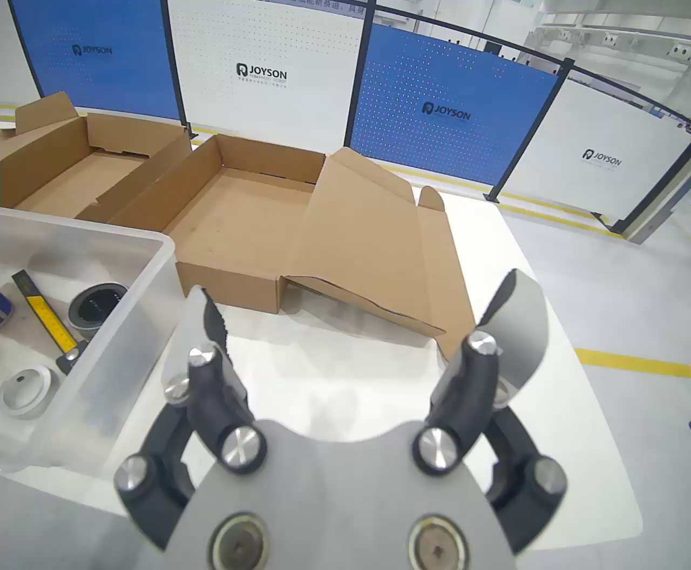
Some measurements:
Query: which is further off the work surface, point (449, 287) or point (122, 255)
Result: point (122, 255)
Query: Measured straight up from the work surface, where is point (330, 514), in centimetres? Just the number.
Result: 20.8
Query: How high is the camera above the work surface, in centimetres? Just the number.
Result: 27.7
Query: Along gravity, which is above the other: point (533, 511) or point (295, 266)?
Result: point (533, 511)
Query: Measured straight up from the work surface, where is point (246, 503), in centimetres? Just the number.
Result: 20.5
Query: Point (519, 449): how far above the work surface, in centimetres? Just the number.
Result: 20.2
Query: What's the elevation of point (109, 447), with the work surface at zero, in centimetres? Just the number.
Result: 0.0
